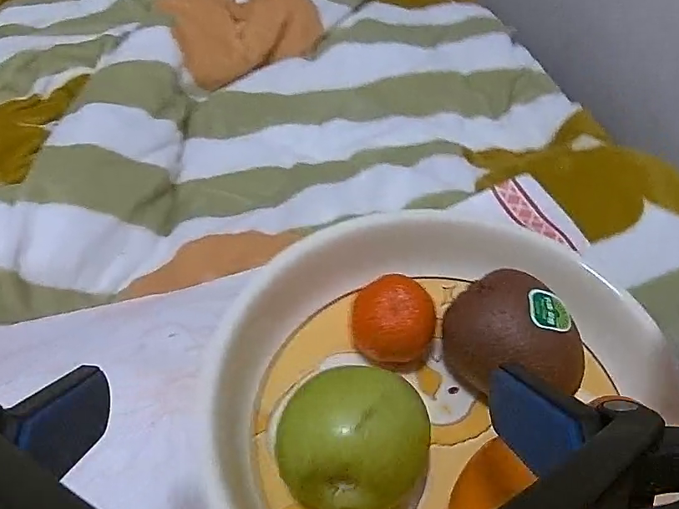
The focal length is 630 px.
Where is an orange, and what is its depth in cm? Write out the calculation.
Pixel: (393, 317)
Edges: (351, 319), (436, 319)
Size in the image = 436 - 351 = 85 px
Actual size: about 3.5 cm
Depth = focal length * actual size / size in the image = 630 * 3.5 / 85 = 25.9 cm
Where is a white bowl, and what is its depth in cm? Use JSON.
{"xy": [338, 260], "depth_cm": 26.9}
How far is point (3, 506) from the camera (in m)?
0.070
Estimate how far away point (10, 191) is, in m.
0.520
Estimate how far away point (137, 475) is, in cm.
22.2
